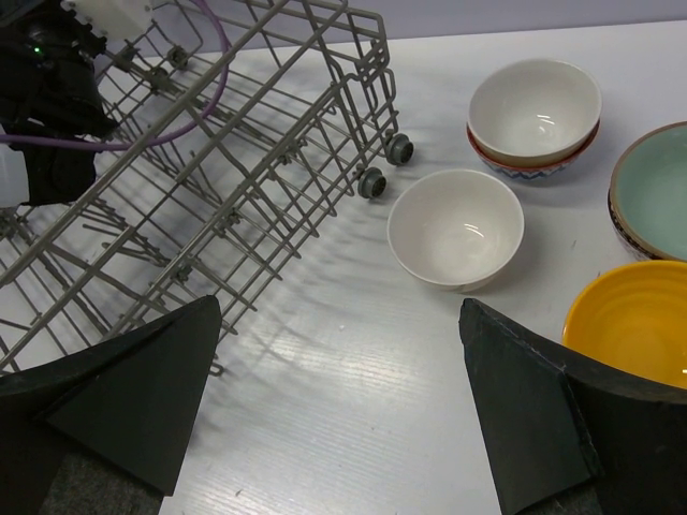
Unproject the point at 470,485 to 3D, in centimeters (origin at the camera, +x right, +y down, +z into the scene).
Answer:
(9.4, 18.3, 33.0)

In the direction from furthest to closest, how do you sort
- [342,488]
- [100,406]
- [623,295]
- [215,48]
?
[215,48], [342,488], [623,295], [100,406]

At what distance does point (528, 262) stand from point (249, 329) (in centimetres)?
29.2

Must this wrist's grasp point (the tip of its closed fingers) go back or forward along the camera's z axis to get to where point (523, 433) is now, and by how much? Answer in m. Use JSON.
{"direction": "back", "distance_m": 0.057}

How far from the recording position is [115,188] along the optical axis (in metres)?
0.598

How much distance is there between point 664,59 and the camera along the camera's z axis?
447 mm

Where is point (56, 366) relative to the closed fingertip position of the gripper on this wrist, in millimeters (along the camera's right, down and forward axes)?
(-55, 4, -64)

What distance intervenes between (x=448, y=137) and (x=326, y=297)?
231 mm

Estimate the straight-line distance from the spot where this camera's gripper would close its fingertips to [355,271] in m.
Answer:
0.296

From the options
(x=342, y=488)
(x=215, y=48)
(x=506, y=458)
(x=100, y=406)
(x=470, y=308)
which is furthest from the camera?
(x=215, y=48)

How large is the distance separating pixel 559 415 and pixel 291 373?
0.365 metres

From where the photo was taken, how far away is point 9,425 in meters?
0.060

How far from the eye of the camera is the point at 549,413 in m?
0.080

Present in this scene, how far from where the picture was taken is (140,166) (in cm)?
60.2

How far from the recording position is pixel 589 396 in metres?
0.066

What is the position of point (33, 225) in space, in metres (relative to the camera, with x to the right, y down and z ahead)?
(-0.484, -0.043, 0.632)

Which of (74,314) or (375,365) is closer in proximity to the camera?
(375,365)

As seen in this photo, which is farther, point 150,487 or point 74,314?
point 74,314

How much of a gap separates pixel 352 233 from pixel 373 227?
0.024 m

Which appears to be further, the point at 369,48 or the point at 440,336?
the point at 369,48

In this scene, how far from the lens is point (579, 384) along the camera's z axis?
0.236 ft

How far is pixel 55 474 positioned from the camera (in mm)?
70

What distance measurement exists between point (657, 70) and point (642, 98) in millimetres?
41

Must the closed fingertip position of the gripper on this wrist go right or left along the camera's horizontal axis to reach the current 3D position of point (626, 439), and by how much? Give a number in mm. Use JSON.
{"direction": "right", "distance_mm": 43}

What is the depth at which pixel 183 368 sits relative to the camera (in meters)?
0.118

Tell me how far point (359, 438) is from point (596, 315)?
8.60 inches

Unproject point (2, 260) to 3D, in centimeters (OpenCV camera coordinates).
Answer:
(-53.1, 0.9, 63.2)
